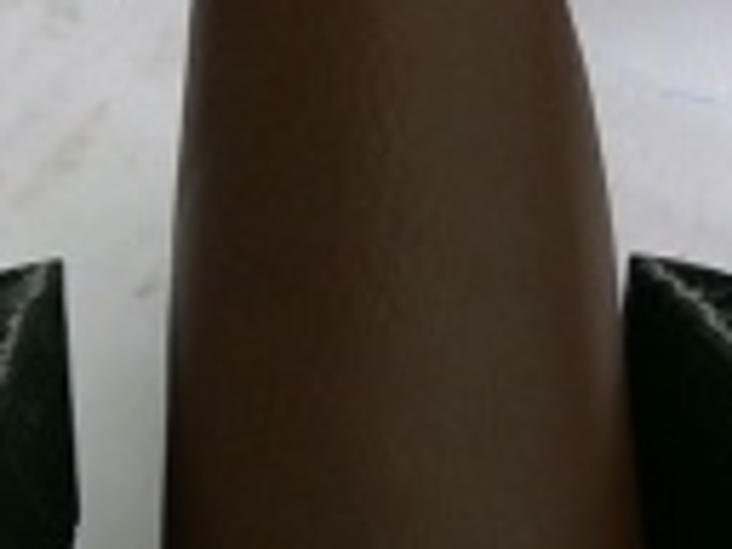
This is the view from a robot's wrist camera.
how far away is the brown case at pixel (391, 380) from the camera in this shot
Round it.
8 cm
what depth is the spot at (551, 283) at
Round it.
9 cm
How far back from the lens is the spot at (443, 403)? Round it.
8 cm
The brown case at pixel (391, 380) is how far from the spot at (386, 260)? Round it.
1 cm
